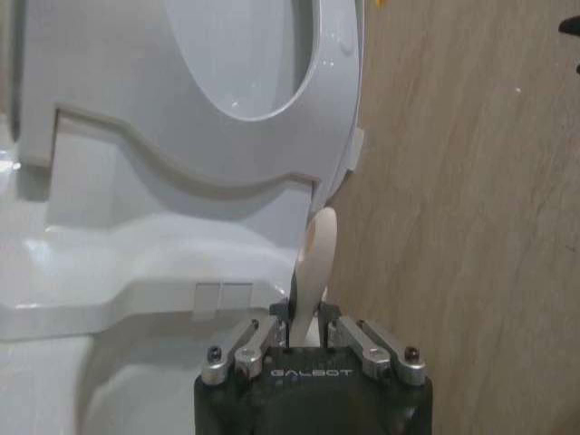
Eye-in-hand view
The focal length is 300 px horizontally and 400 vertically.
How far from the camera would you say the surface at column 460, row 407 is? Answer in cm. A rough figure will do. Number only.
55
How far from the camera would you say the toilet lid at column 340, row 109 is? Answer in cm. A rough figure will do. Number only.
40
How far from the camera would you say the surface at column 73, row 43 is? Answer in cm. A rough figure will do. Number only.
25
How far from the camera would you say the surface at column 439, row 397 is? Answer in cm. A rough figure will do. Number only.
59
How far from the camera would you say the surface at column 129, row 109 is? Answer in cm. A rough figure will do. Number only.
29
